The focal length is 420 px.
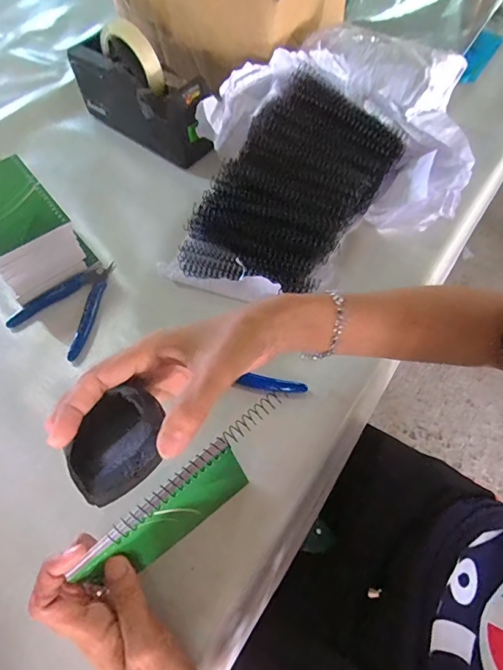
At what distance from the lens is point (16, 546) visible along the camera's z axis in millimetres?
349

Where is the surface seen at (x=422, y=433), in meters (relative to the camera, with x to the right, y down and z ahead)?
(0.478, 0.276, 1.175)

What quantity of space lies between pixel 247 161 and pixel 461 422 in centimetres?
99.5

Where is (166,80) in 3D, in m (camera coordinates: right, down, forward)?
(-0.106, -0.317, 0.524)

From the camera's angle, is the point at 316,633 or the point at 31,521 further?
the point at 316,633

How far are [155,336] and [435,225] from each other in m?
0.349

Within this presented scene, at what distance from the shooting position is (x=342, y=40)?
1.670 feet

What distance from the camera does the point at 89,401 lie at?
0.854ft

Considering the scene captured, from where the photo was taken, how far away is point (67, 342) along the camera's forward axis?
437 millimetres

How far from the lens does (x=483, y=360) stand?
0.368 meters

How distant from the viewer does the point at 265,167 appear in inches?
19.05

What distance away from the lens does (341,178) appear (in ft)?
1.517

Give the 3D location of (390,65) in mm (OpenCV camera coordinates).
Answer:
(153, -297, 463)

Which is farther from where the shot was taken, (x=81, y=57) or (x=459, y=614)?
(x=81, y=57)

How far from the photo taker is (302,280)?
17.69 inches

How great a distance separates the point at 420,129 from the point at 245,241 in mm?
237

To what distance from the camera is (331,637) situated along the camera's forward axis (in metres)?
0.413

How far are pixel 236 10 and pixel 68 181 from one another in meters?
0.285

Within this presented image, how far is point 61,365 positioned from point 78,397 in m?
0.192

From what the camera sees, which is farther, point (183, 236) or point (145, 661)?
point (183, 236)

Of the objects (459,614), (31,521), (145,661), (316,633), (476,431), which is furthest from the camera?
(476,431)

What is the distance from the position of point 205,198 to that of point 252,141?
0.087m

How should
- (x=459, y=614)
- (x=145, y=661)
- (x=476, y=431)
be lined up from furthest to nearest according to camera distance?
(x=476, y=431) → (x=459, y=614) → (x=145, y=661)
